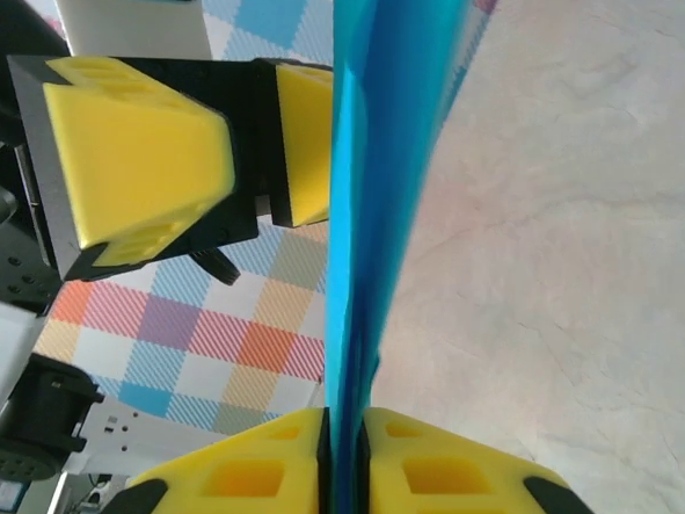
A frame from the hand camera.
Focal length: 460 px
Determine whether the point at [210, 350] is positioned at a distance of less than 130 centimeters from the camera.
Yes
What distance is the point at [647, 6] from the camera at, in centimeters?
38.6
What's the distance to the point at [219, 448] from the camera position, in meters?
0.071
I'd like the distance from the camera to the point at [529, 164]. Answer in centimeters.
47.1
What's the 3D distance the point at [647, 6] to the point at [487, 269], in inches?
10.5
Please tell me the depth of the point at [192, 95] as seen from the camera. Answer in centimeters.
15.8
